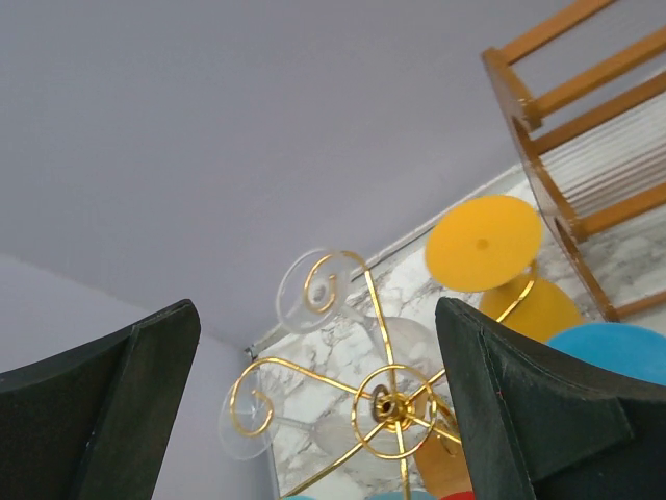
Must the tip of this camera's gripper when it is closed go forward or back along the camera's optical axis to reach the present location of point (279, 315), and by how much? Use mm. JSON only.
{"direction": "forward", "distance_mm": 165}

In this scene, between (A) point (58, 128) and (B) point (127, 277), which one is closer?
(A) point (58, 128)

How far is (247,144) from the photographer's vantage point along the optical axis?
53.9 cm

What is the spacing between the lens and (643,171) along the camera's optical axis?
55.1 cm

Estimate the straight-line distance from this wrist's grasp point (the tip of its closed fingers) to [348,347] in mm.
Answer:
557

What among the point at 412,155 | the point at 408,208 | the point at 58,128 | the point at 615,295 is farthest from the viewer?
the point at 408,208

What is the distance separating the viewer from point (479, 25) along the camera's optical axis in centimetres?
50.7

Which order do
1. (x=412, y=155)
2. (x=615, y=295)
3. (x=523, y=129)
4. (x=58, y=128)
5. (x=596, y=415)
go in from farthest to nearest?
(x=412, y=155), (x=615, y=295), (x=58, y=128), (x=523, y=129), (x=596, y=415)

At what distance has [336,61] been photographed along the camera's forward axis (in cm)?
49.5

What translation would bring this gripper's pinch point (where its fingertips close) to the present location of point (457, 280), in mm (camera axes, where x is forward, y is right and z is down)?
(105, 82, -3)

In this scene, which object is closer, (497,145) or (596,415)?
(596,415)

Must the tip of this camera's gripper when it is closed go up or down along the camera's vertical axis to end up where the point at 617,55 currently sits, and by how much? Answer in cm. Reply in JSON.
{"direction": "up", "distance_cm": 17.3}

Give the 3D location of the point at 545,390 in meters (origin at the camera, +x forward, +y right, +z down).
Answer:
(0.074, 0.038, 0.025)

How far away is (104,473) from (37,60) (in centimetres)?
47.9

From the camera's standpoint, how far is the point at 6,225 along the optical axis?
0.521 metres

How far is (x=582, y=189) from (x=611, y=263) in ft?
0.419

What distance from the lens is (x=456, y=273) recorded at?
25.8 cm

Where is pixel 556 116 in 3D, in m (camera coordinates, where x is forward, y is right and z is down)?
(0.542, 0.294, -0.187)

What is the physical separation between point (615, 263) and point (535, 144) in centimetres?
19.1

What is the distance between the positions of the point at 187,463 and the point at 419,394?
47.2 cm

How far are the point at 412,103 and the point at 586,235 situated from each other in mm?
287

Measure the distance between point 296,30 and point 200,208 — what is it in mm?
273

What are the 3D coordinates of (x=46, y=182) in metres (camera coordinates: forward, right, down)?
(0.498, -0.359, -0.090)

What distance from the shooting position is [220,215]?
60.5 cm

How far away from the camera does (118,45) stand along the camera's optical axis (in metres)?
0.422

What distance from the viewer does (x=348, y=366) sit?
2.203ft

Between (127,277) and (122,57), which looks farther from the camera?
(127,277)
